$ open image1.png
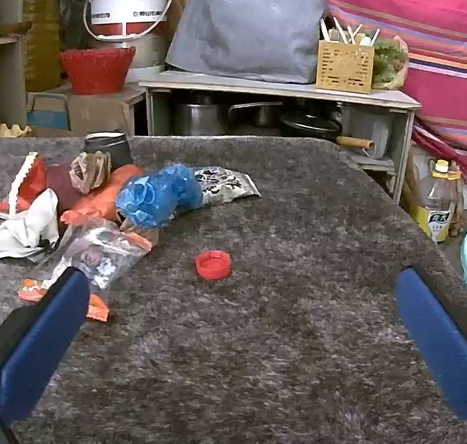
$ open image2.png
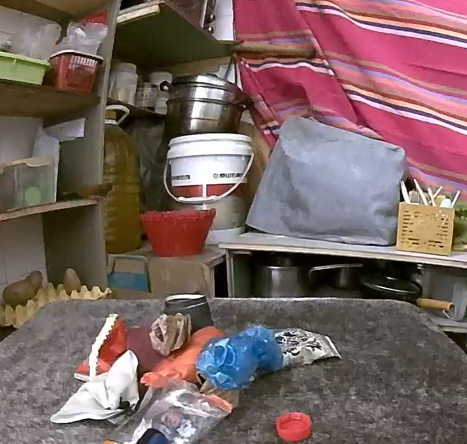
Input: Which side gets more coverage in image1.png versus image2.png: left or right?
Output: Right.
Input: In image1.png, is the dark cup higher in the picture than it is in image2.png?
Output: Yes.
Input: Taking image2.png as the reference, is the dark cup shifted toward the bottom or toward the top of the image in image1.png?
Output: Toward the top.
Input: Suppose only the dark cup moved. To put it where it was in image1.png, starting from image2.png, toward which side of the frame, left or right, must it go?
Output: Left.
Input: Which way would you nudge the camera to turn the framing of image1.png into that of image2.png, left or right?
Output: Left.
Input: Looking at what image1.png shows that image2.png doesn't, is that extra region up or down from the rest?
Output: Down.
